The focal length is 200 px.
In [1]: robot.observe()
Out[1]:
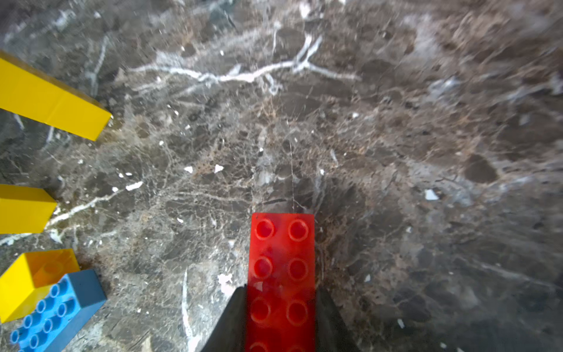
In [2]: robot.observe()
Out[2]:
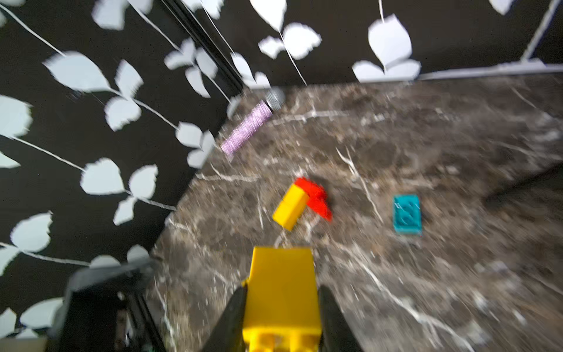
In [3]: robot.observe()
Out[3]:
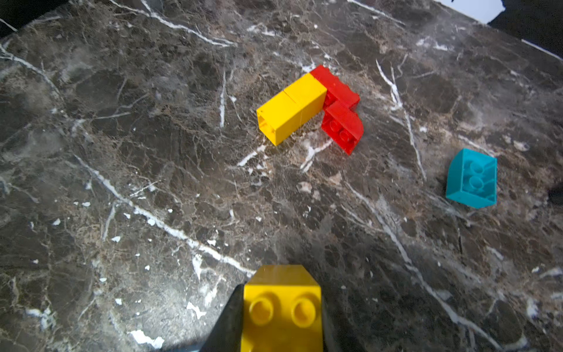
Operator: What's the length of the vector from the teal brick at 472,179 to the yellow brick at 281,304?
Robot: roughly 22.9 cm
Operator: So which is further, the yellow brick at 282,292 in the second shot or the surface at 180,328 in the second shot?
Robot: the surface at 180,328 in the second shot
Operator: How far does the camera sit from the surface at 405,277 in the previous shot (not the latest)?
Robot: roughly 27.5 cm
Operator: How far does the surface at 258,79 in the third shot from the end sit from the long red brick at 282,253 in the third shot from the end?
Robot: roughly 13.6 cm
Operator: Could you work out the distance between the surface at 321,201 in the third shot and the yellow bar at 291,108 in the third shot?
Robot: roughly 9.8 cm
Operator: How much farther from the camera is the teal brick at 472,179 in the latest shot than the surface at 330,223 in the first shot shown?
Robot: 6.2 cm
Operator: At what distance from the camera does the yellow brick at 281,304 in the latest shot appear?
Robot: roughly 7.9 cm
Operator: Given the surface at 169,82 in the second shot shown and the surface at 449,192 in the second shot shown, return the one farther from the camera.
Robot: the surface at 169,82 in the second shot shown
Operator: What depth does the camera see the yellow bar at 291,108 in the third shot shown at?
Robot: roughly 21.3 cm
